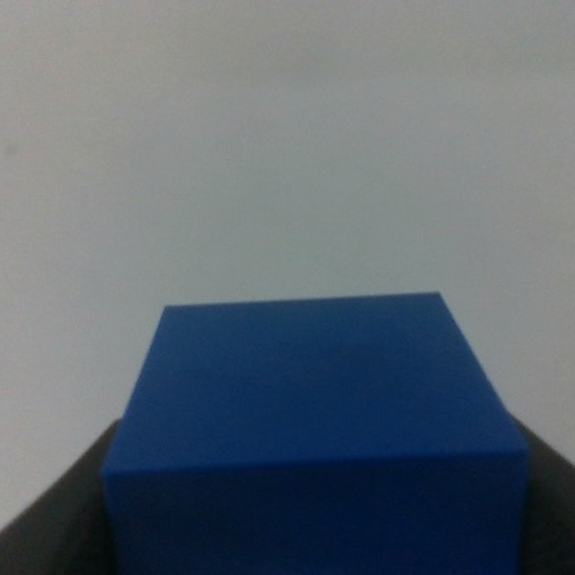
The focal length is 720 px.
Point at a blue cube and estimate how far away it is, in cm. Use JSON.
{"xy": [320, 448], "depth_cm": 9.6}
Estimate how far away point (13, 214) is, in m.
0.242
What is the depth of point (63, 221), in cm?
24.2
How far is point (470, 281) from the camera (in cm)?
24.4
